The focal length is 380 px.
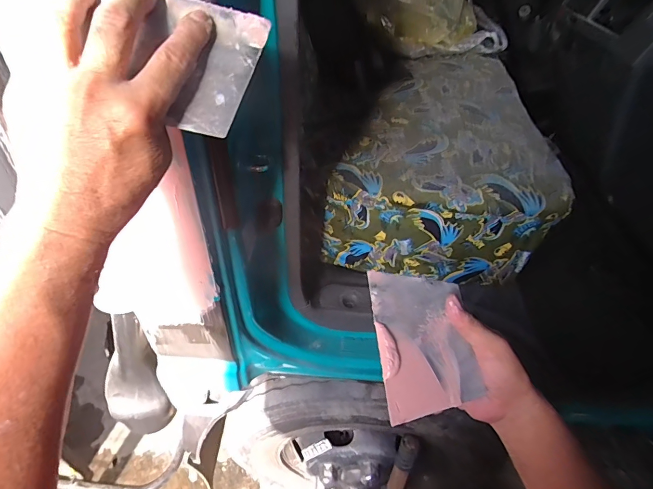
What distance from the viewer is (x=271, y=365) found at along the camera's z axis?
0.668 meters

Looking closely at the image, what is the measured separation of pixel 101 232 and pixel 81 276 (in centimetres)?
2.9

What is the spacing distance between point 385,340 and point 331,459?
80.9 centimetres

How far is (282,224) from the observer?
1.787 ft

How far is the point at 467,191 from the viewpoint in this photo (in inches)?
25.23

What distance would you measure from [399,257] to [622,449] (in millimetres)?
1018

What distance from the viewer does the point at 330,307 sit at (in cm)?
69.0

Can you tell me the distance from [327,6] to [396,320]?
813mm

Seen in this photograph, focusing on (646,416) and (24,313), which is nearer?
(24,313)

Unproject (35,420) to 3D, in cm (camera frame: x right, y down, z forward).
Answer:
(-16.6, 10.1, 21.9)

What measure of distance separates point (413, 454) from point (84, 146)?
949 mm

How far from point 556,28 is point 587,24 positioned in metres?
0.299

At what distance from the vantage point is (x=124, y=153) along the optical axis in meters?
0.234

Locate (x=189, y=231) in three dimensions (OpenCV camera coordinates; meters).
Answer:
(-0.152, -0.015, 0.424)

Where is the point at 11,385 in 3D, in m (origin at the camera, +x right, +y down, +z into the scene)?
(-0.175, 0.078, 0.212)

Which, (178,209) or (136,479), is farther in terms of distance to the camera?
(136,479)

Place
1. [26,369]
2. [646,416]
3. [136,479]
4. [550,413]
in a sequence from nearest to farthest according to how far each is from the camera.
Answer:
[26,369], [550,413], [646,416], [136,479]

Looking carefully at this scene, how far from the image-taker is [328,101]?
34.90 inches

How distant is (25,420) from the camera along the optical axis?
21.5cm

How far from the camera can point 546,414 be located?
0.369 metres

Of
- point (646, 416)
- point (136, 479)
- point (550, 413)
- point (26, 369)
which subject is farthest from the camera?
point (136, 479)

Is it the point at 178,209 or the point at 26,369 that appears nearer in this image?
the point at 26,369

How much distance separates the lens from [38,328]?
221 millimetres
